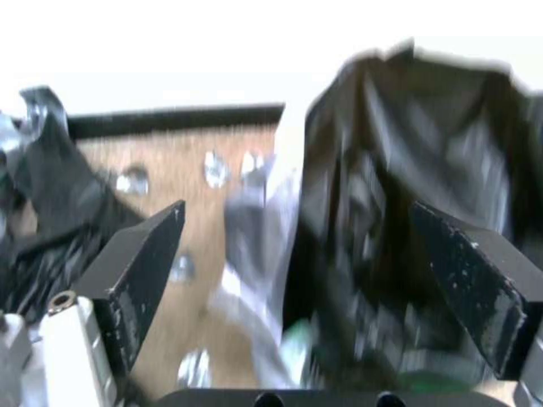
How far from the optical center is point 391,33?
52.7cm

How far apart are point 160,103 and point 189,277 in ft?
0.903

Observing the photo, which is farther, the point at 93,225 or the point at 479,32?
the point at 479,32

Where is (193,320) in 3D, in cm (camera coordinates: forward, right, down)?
(45.4, -13.1, 14.2)

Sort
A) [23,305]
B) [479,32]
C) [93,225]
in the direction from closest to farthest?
1. [23,305]
2. [93,225]
3. [479,32]

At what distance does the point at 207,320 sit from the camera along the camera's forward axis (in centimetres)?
45.6

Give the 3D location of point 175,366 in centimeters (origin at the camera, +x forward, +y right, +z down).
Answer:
(42.4, -14.9, 18.5)

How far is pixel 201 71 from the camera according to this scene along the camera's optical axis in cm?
52.6

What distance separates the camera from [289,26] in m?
0.493

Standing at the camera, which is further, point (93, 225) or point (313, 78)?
point (313, 78)

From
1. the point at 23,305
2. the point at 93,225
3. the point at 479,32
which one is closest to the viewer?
the point at 23,305

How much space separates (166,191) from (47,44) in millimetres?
260

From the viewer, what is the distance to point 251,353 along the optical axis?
1.449ft

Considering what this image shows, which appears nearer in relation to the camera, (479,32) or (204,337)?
(204,337)

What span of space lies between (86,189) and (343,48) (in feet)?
1.704

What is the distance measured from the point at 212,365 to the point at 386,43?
543 mm

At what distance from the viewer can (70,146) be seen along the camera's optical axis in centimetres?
52.5

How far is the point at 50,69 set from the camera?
1.577 feet

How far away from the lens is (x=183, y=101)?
0.565 m

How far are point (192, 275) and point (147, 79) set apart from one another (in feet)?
0.953

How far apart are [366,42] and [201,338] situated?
50.6 cm

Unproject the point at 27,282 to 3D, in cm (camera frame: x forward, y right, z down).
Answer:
(40.0, -35.8, 8.4)

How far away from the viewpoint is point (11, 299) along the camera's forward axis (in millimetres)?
385
